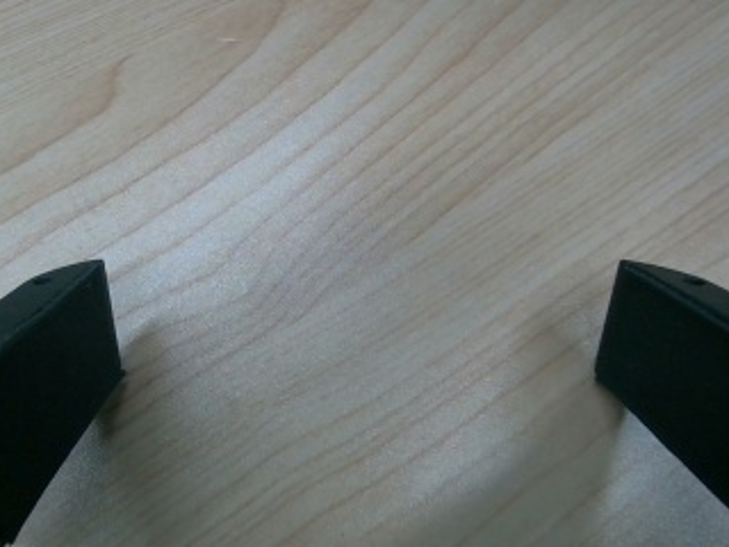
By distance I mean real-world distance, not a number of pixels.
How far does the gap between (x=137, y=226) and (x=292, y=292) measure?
3.8 centimetres

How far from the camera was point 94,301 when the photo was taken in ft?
0.249

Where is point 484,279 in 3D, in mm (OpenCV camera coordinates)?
(25, 1, 108)

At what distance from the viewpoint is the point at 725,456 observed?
70 millimetres

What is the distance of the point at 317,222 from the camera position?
0.360ft

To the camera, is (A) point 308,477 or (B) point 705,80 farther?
(B) point 705,80

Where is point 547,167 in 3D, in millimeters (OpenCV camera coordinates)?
(43, -25, 121)

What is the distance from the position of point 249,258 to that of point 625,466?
8.3 cm

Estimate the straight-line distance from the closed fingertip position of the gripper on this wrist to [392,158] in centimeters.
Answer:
3.6

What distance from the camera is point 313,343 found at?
9.9cm

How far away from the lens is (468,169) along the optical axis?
0.119m

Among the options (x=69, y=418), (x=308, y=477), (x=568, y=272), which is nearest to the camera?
(x=69, y=418)

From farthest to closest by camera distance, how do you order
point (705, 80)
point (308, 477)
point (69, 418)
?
point (705, 80), point (308, 477), point (69, 418)

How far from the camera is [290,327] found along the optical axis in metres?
0.100

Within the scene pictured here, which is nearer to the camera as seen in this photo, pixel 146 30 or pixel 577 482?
pixel 577 482

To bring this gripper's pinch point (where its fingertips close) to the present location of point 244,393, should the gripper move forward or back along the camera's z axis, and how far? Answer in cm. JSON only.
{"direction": "back", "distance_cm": 2.0}

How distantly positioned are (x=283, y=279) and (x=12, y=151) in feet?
0.244

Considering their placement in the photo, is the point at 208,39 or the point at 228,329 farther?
the point at 208,39

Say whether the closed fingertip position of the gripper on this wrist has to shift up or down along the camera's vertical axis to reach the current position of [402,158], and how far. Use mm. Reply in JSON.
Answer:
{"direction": "up", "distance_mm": 35}

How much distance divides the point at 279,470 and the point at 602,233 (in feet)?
0.281

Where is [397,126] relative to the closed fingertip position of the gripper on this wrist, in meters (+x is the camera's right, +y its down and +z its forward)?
(0.009, -0.043, 0.008)

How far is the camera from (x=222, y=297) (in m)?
0.101

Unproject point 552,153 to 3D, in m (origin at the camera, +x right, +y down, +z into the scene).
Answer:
(0.044, -0.029, 0.122)

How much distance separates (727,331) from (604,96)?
3.27 inches

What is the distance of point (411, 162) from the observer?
4.66 inches

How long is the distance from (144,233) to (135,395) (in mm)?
35

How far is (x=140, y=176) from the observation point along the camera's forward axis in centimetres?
11.1
